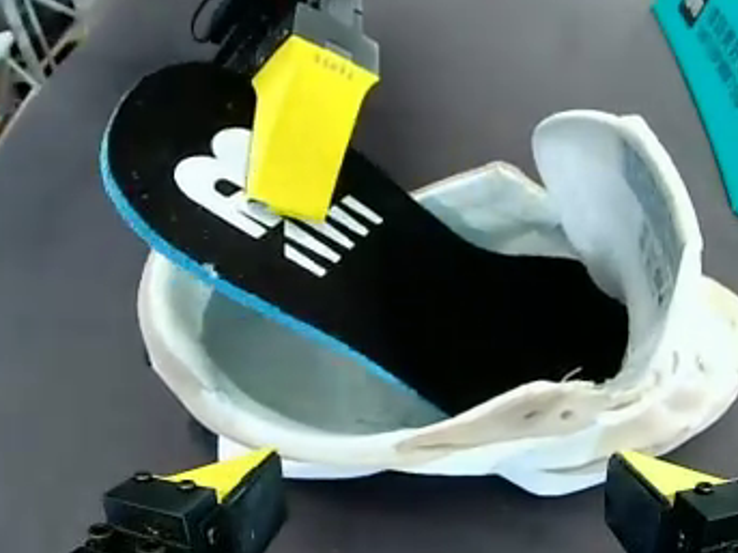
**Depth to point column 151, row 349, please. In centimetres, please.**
roughly 11.6 cm

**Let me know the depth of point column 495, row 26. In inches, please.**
roughly 14.6 in

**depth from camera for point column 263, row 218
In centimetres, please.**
roughly 10.2 cm

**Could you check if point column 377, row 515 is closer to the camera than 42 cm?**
yes

